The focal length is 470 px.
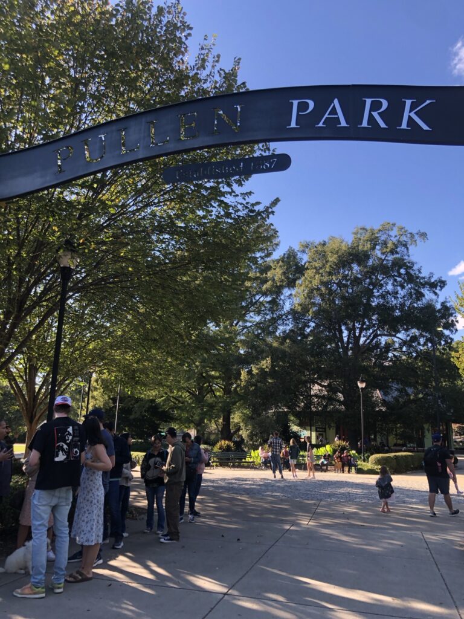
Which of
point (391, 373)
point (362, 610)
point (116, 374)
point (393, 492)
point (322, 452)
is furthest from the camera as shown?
point (391, 373)

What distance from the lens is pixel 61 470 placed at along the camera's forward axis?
4.60m

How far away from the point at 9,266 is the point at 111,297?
2421mm

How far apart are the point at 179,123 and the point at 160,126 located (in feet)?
0.65

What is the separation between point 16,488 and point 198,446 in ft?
10.6

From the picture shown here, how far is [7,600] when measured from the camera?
4.29m

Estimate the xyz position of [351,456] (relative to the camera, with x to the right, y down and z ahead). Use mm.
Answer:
(6222, 7640, 24328)

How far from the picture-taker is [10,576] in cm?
500

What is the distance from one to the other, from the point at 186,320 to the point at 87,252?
9.47 ft

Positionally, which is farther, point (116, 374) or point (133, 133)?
point (116, 374)

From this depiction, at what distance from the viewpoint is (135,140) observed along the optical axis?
15.8 feet

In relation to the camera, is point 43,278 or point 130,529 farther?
point 43,278

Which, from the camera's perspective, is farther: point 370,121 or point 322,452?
point 322,452

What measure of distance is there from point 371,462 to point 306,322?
1640cm

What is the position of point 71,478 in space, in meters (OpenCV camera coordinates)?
(-1.60, 1.68, 4.65)

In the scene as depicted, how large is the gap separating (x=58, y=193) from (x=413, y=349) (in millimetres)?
33504

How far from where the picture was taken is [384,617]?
4.12m

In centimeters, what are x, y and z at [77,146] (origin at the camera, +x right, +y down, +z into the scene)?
(-164, -172, 493)

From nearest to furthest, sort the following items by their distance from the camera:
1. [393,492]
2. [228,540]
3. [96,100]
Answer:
1. [228,540]
2. [96,100]
3. [393,492]

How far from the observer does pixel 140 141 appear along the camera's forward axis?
15.8 ft

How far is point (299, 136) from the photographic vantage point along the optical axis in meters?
4.46

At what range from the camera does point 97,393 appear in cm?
3612

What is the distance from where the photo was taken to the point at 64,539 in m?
4.61
